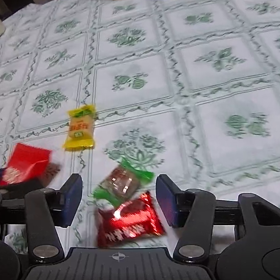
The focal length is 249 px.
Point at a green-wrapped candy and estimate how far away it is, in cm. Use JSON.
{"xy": [122, 182], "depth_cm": 18.4}
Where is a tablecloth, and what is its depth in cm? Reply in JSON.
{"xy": [235, 76], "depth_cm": 22.4}
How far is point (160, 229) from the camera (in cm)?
15.8
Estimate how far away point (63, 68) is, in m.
0.32
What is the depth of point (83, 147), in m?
0.23
